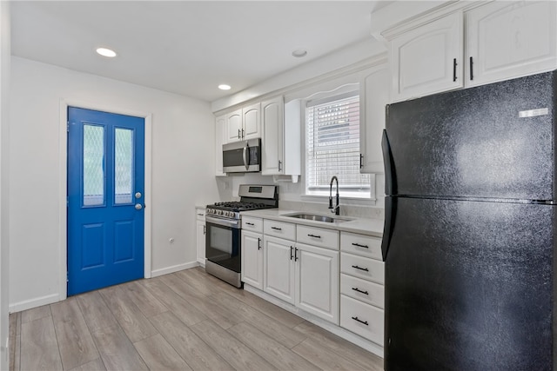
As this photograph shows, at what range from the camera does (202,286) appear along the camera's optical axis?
10.4 ft

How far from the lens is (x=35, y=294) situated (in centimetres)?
266

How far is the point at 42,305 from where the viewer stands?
2680 millimetres

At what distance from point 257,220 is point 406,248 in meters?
1.76

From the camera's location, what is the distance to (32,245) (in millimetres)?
2652

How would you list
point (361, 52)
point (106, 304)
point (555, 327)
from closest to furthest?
1. point (555, 327)
2. point (361, 52)
3. point (106, 304)

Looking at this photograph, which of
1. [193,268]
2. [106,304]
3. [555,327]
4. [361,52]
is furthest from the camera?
[193,268]

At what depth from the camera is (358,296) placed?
201 centimetres

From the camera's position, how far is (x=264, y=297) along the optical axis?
9.30ft

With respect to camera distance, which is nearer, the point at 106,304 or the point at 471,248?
the point at 471,248

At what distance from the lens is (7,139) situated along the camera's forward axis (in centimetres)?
145

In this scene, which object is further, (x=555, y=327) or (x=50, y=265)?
(x=50, y=265)

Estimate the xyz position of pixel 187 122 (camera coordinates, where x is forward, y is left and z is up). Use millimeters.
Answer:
(3836, 1290, 889)

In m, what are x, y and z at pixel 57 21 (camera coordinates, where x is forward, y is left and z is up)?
(2.02, 1.65, 1.23)

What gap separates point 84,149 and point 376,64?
10.1 feet

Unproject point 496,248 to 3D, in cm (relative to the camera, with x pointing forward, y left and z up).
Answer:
(112, -90, -26)

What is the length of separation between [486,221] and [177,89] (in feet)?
11.5

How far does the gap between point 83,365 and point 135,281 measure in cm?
155

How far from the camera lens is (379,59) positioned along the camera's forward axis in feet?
7.25

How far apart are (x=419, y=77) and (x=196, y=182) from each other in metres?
3.13

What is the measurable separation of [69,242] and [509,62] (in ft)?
12.8

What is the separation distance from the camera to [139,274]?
3.41m

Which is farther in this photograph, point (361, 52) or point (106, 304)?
point (106, 304)
